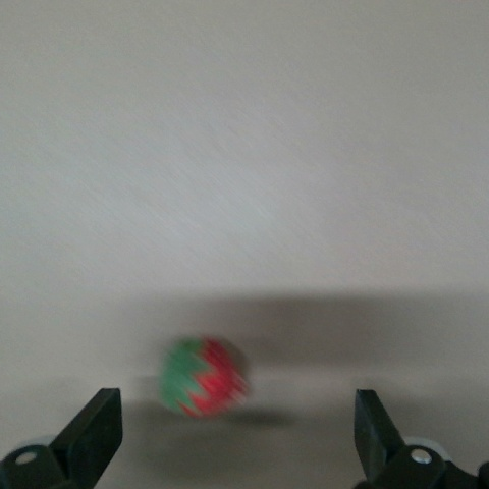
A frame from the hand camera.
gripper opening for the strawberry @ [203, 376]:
38 millimeters.
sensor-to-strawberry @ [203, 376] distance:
160 millimeters.
